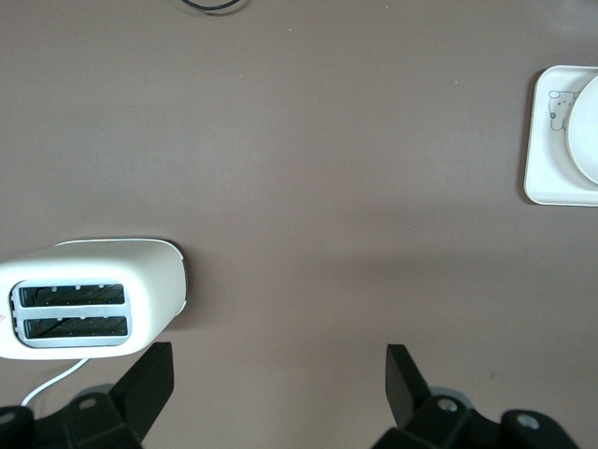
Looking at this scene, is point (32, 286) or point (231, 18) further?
point (231, 18)

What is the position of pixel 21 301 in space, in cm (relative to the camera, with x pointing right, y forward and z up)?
(-34.2, 43.7, -8.9)

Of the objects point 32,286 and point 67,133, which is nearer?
point 32,286

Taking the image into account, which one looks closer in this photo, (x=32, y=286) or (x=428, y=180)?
(x=32, y=286)

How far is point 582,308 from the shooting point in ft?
2.081

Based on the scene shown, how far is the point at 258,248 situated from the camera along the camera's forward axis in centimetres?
60.1

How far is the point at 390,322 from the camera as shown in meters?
0.625

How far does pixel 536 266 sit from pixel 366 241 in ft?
0.991

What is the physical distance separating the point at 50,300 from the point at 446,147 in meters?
0.615

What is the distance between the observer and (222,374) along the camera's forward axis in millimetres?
625

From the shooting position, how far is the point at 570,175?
60.2cm

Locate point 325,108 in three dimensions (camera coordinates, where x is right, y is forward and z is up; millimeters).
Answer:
(38, 578, 191)

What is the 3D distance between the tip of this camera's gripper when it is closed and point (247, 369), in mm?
503

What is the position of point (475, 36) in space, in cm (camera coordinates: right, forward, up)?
(27.6, 57.2, 30.5)

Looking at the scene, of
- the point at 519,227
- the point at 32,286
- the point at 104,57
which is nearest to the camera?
the point at 32,286

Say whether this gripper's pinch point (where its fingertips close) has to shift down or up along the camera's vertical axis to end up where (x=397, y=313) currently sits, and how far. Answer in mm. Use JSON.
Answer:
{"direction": "down", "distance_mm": 85}

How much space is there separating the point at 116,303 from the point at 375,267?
0.392 metres

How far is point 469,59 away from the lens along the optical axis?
0.576 meters

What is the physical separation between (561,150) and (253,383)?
2.137 feet

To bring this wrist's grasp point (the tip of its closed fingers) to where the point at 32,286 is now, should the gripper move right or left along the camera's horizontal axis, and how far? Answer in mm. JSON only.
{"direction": "left", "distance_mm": 327}

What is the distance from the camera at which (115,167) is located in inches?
22.67

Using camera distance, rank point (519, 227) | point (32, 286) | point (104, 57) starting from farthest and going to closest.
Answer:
1. point (519, 227)
2. point (104, 57)
3. point (32, 286)

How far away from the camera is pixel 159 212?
0.587 metres

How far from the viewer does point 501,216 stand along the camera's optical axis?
0.610 meters

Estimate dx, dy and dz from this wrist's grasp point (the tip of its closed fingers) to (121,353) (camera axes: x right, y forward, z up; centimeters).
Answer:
(-21.4, 28.2, -9.2)

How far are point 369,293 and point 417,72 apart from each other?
1.209 ft

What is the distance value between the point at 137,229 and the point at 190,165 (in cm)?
13.7
